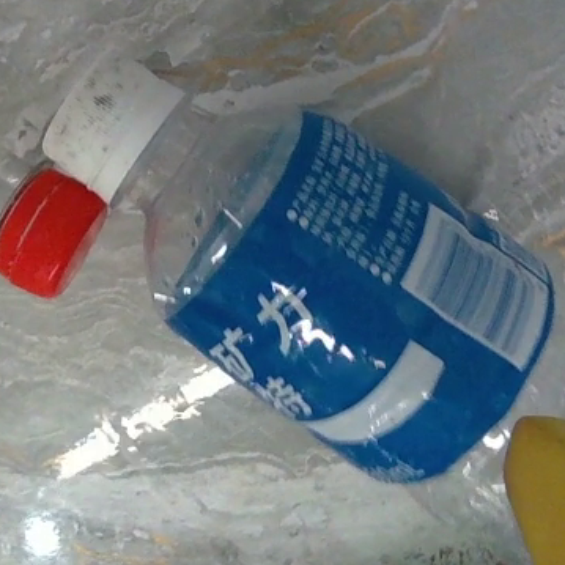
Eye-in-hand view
I'm wondering whether the white cap is less wide than 0.009m. Return a boolean. -> false
Check the length of the white cap. [meters] -> 0.029m
Camera-to-blue-labelled bottle range, in meters? -> 0.118m
Estimate the distance from the camera to the white cap. [meters] -> 0.130m
